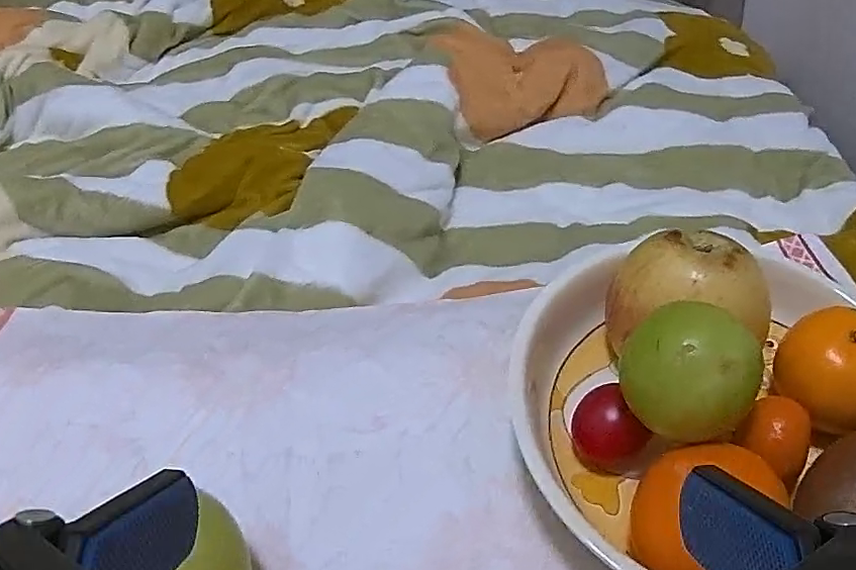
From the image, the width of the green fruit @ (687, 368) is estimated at 2.0in.
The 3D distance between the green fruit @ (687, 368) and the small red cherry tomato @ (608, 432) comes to 1.9in.
